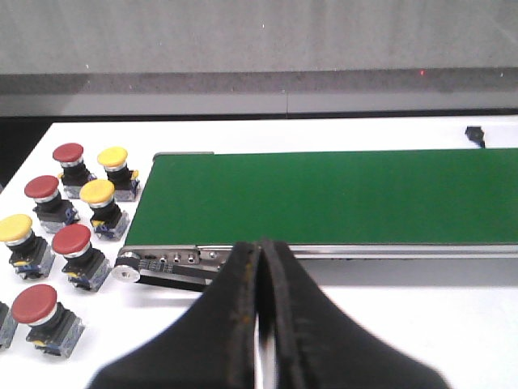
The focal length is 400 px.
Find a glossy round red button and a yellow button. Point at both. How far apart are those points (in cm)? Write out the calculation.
Glossy round red button: pixel (42, 186), depth ≈ 46.8 cm
Yellow button: pixel (14, 227), depth ≈ 42.2 cm
Gap in the image plane ≈ 4.2 cm
Depth gap = 46.8 - 42.2 = 4.6 cm
Straight-line distance = √(gap in the image plane² + depth gap²) = √(4.2² + 4.6²) = 6.2 cm
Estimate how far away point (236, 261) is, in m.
0.103
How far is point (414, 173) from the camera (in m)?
0.464
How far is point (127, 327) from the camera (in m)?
0.414
